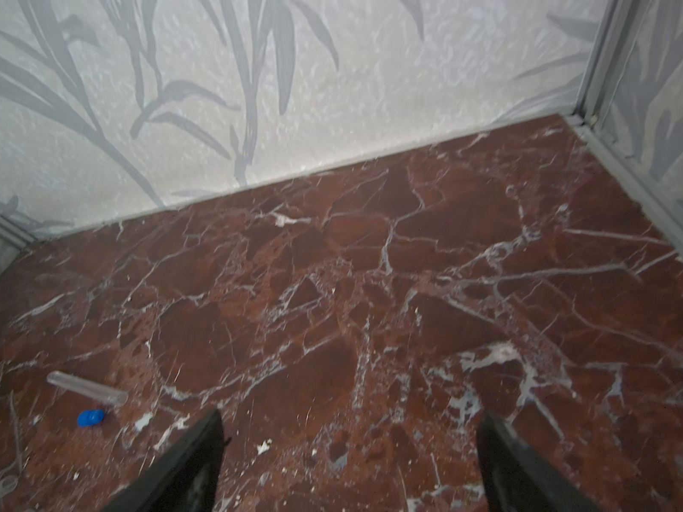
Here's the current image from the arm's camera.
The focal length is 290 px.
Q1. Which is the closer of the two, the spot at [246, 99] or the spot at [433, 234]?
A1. the spot at [433, 234]

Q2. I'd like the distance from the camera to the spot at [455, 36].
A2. 0.404 metres

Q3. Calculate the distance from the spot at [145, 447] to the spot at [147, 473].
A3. 0.321 metres

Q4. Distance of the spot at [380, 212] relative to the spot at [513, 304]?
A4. 0.201 metres

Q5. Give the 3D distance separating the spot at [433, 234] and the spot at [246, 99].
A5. 0.365 metres

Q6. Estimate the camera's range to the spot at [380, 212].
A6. 0.412 metres

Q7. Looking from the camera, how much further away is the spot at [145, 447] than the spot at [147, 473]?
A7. 0.239 metres

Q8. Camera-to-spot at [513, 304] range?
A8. 0.285 metres

